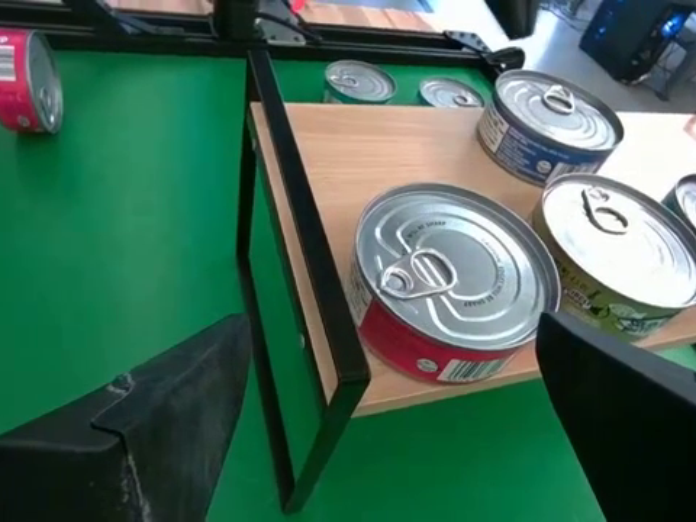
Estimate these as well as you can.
Q: Tell me how wide the red-sided tin is. Report lengths in cm.
A: 8.1
Q: What's the camera's distance to the red-sided tin? Report lengths in cm.
A: 18.1
